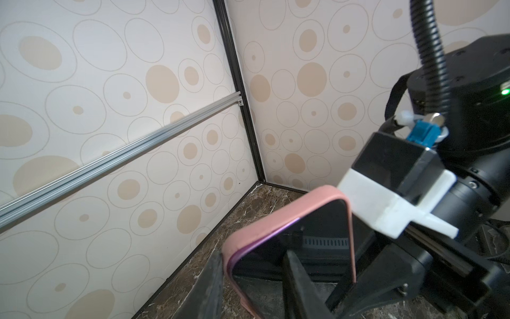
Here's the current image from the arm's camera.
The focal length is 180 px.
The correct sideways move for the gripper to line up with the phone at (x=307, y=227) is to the right.
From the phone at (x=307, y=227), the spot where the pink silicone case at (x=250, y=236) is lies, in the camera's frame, 2.8 cm to the left, 0.3 cm down and 0.4 cm back.
